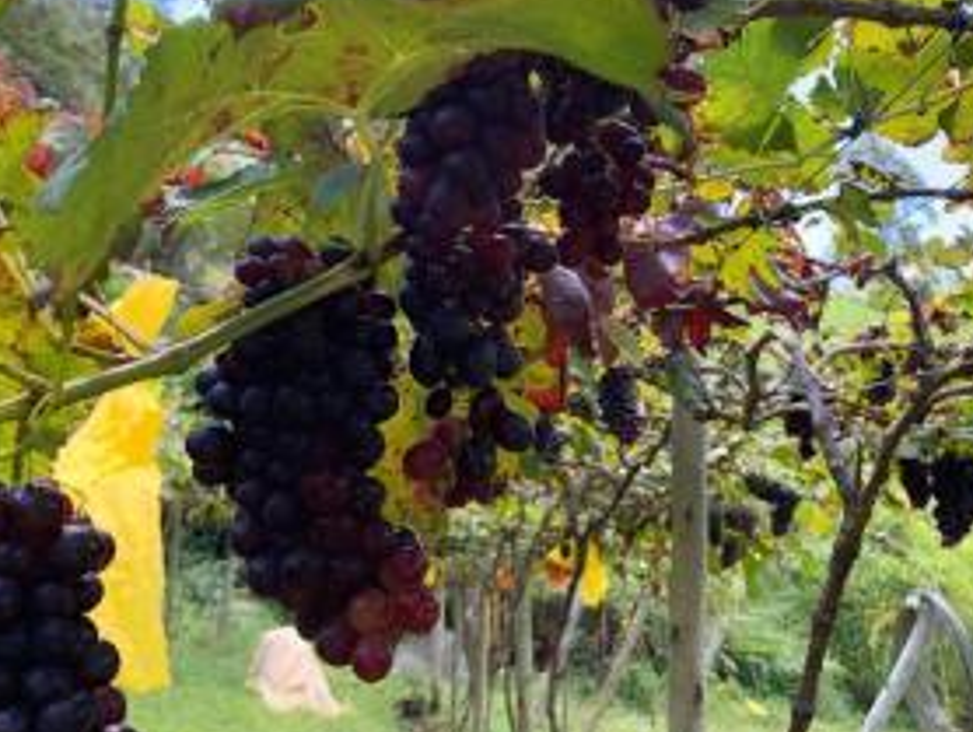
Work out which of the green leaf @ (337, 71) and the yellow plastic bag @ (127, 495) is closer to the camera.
The green leaf
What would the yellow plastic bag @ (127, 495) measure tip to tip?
7.1 in
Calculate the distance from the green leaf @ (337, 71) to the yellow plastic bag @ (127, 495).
12.0 in
